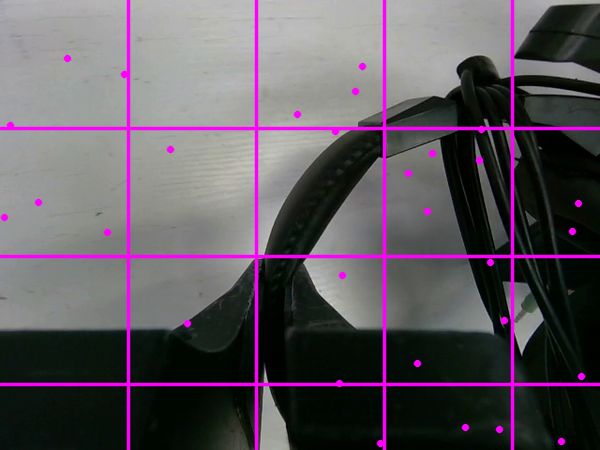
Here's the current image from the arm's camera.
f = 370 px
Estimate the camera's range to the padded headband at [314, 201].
Approx. 0.108 m
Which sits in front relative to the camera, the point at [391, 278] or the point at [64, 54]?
The point at [64, 54]
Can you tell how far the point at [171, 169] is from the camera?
Approx. 0.199 m
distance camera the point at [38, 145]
Approx. 0.183 m
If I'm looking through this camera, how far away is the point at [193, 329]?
Approx. 0.078 m
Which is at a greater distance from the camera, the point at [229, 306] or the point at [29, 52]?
The point at [29, 52]
